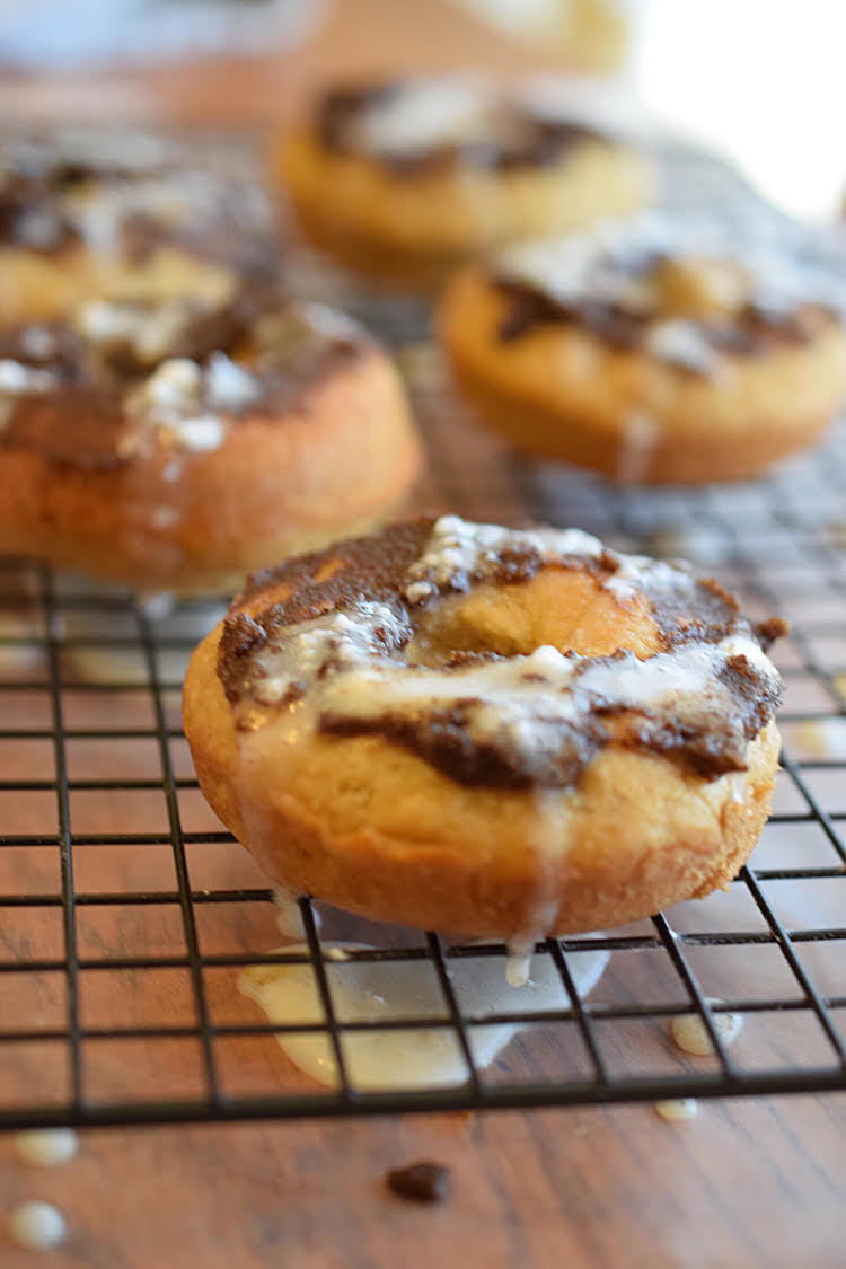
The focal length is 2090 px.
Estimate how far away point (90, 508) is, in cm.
35.5
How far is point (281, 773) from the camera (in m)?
0.279
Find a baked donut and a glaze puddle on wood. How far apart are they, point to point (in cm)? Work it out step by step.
Baked donut: pixel (488, 730), depth: about 27.1 cm
Glaze puddle on wood: pixel (406, 1002), depth: about 28.8 cm
Difference in the image plane: about 4.0 cm
Depth difference = 28.8 - 27.1 = 1.7 cm
Total distance = sqrt(difference in the image plane^2 + depth difference^2) = sqrt(4.0^2 + 1.7^2) = 4.3 cm
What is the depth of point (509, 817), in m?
0.271
